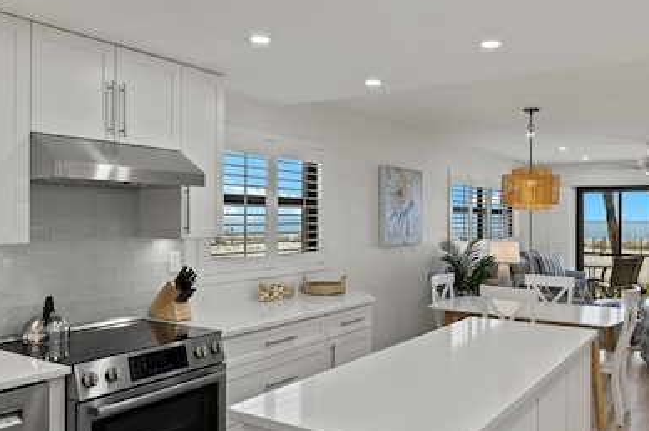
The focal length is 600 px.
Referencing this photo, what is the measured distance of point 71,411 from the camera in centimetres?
242

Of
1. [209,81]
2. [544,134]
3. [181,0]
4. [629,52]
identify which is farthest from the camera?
[544,134]

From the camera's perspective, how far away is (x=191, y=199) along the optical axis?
336 cm

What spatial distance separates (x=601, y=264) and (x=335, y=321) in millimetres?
7332

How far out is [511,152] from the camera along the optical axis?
322 inches

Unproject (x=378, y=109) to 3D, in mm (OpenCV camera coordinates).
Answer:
(473, -908, 5151)

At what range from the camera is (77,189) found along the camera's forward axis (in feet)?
10.3

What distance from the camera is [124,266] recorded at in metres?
3.36

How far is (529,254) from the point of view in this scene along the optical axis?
8.50 m

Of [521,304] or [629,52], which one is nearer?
[629,52]

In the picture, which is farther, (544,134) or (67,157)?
(544,134)

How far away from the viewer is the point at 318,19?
256cm

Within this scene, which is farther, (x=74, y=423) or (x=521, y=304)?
(x=521, y=304)

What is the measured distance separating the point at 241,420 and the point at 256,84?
239 centimetres

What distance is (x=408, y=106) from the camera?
16.4 feet

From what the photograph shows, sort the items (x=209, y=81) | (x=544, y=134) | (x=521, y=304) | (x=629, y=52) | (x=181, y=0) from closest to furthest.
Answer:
(x=181, y=0) → (x=629, y=52) → (x=209, y=81) → (x=521, y=304) → (x=544, y=134)

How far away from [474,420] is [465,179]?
5956 mm

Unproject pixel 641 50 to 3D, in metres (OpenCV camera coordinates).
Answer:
(1.54, -0.80, 2.84)

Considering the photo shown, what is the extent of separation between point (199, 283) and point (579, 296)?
5.27 metres

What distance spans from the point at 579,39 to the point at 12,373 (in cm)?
274

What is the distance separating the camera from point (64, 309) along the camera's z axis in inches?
121

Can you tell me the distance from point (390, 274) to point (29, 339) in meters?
3.59

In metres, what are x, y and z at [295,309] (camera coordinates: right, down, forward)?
(-0.18, 0.59, 3.78)
